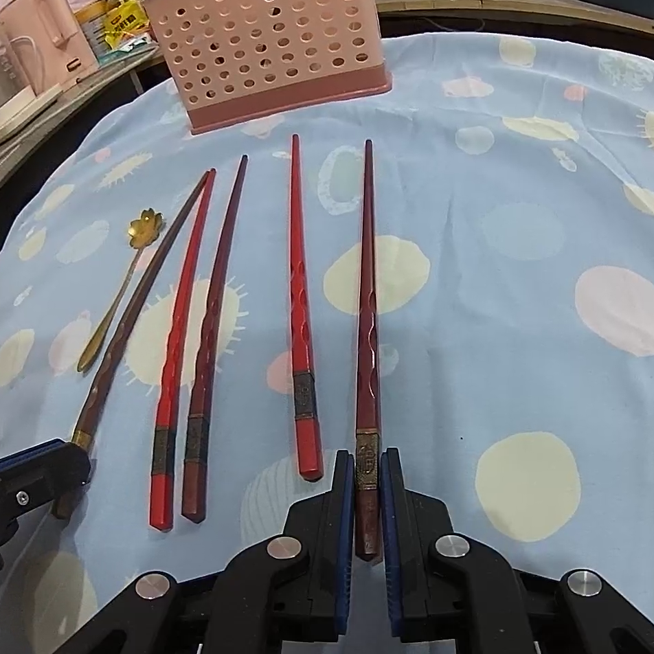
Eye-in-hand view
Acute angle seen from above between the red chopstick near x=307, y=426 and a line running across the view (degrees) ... 88°
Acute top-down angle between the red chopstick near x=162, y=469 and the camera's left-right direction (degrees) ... 89°
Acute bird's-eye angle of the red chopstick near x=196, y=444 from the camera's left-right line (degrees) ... 84°
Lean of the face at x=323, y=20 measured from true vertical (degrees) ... 1°
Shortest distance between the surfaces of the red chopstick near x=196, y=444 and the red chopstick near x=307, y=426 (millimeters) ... 21 millimeters
